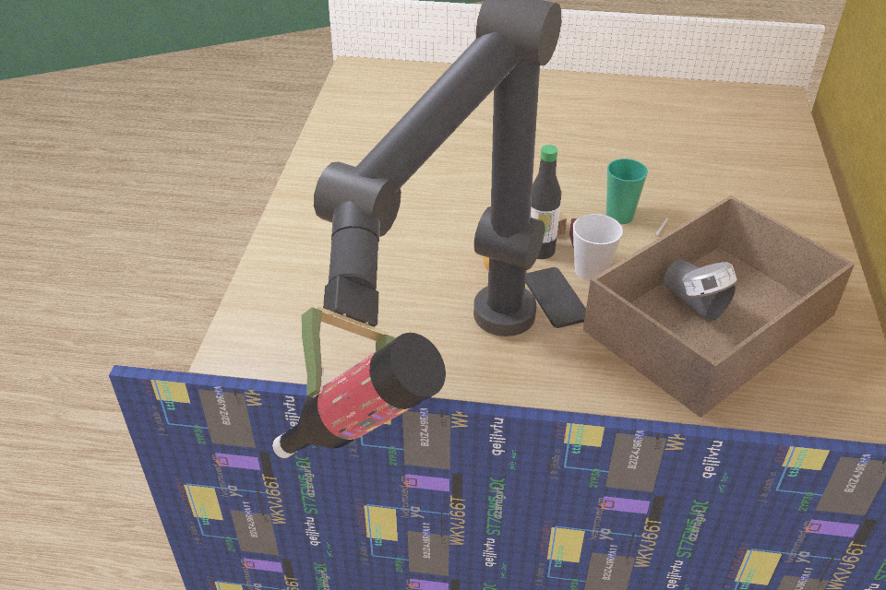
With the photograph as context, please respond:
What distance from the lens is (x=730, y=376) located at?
143.4cm

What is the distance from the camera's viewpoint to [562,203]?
1.876 metres

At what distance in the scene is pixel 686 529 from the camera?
4.302 ft

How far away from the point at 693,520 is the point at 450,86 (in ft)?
2.311

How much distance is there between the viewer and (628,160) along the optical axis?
179.6cm

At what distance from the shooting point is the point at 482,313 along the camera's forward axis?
1575 millimetres

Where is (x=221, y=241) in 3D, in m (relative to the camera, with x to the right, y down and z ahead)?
(-0.723, -0.177, 2.946)

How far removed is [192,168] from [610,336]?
7.087ft

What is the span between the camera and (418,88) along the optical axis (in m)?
2.233

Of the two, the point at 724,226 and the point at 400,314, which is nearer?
the point at 400,314

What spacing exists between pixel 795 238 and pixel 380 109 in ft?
3.318

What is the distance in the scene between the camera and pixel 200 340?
260.4cm

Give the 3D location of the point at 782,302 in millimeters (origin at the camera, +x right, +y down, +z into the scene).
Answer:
(619, 14, 1644)

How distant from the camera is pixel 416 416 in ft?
4.011

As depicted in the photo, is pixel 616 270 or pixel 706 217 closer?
pixel 616 270

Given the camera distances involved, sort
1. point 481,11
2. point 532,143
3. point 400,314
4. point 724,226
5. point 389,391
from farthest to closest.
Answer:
1. point 724,226
2. point 400,314
3. point 532,143
4. point 481,11
5. point 389,391

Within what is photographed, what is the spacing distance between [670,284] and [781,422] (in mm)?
317
